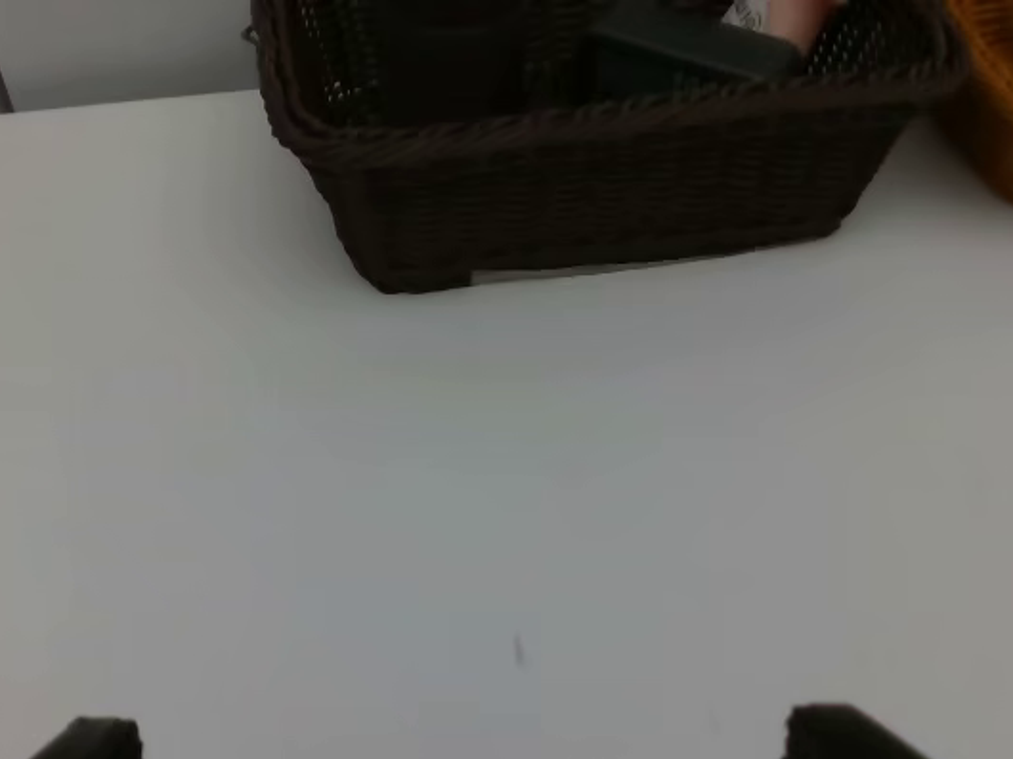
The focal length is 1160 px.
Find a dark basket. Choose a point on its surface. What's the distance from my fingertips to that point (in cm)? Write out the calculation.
Where the fingertips would meet: pixel (460, 750), depth ≈ 12.4 cm
Dark basket: pixel (706, 171), depth ≈ 49.4 cm
Forward = object depth − fingertip depth = 49.4 − 12.4 = 37.0 cm
Right of the fingertips ≈ 11.4 cm
Down from the fingertips ≈ -15.6 cm
Total distance = √(forward² + right² + down²) = √(37.0² + 11.4² + (-15.6)²) = 41.7 cm
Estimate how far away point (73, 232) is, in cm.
55.6
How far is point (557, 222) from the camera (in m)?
0.51
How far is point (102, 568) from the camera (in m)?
0.44
